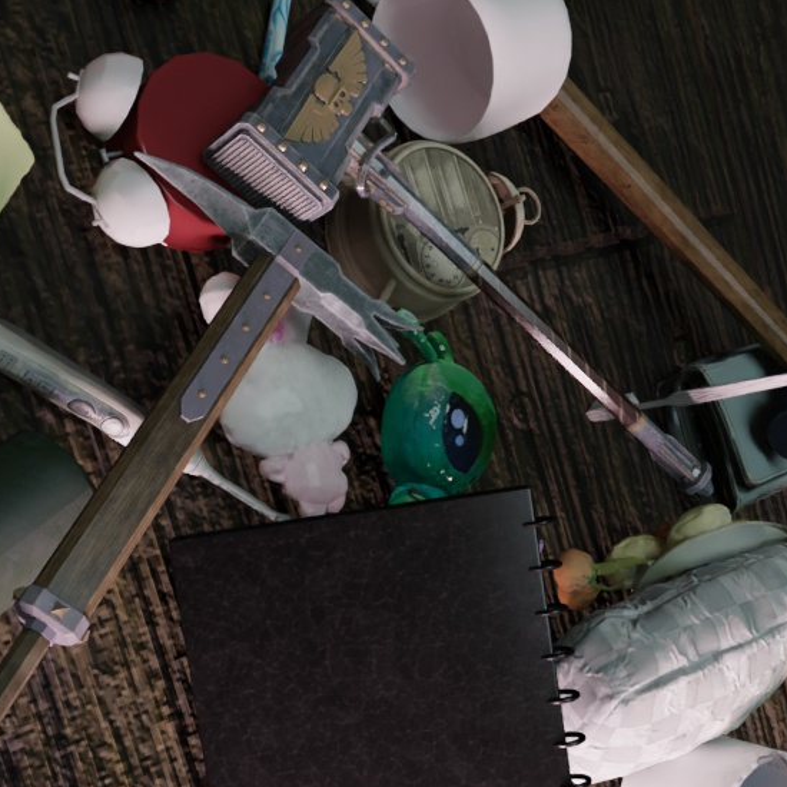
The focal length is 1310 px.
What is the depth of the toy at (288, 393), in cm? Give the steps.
Endpoints: (213, 277), (337, 512)
Real size ≈ 12.8 cm
Size in pixels = √((337 - 213)² + (512 - 277)²) = 266 px
Depth = focal length × real size / size in pixels = 1310 × 12.8 / 266 = 63.0 cm
